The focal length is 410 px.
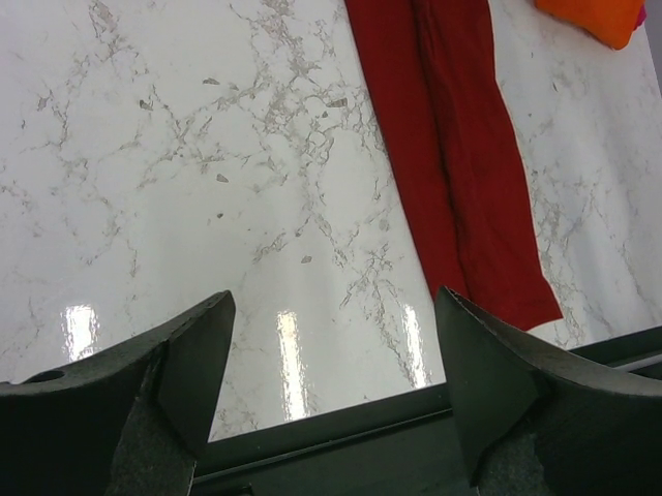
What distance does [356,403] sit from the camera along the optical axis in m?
0.374

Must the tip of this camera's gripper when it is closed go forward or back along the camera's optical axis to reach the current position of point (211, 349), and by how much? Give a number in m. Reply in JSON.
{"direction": "back", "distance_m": 0.027}

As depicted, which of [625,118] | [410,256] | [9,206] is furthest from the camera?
[625,118]

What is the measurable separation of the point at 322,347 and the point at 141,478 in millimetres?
293

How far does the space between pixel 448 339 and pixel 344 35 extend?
400 mm

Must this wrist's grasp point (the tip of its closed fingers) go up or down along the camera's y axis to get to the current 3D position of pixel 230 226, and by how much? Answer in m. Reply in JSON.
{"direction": "up", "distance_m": 0.038}

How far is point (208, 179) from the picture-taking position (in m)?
0.350

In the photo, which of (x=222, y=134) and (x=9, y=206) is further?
(x=222, y=134)

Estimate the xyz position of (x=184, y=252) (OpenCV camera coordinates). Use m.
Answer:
(-0.125, 0.003, 0.333)

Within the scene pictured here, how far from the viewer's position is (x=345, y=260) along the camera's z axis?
1.286 ft

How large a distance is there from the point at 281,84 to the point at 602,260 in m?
0.483

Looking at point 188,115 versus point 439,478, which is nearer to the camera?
point 188,115

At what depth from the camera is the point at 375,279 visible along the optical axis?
0.403 metres

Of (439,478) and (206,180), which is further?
(439,478)

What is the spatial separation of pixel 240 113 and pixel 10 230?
202 mm

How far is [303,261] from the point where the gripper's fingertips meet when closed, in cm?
22.7

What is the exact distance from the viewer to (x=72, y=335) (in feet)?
0.959

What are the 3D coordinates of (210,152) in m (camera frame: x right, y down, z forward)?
(-0.111, -0.085, 0.355)

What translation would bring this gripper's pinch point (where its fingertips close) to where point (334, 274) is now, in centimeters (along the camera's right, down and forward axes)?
(0.0, 0.5, 23.6)

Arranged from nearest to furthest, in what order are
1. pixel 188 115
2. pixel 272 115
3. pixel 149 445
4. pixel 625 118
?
1. pixel 149 445
2. pixel 188 115
3. pixel 272 115
4. pixel 625 118

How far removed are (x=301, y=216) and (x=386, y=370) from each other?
16.9 centimetres

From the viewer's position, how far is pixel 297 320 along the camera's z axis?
0.363m

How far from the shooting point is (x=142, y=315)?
31.3 centimetres

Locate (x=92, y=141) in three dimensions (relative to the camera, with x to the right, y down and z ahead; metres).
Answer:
(-0.193, -0.086, 0.317)

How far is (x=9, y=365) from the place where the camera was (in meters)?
0.275

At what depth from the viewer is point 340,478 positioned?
1.168ft

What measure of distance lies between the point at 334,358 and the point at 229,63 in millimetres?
290
